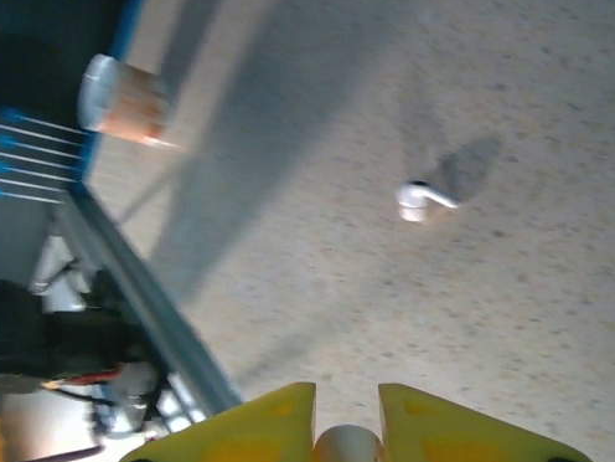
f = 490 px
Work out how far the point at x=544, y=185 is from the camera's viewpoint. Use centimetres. 21.5 centimetres
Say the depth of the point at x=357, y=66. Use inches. 12.4 inches
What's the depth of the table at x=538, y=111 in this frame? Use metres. 0.222 metres
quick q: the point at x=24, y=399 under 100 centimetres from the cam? yes
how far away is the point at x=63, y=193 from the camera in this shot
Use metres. 0.730 metres
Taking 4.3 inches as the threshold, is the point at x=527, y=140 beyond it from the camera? yes
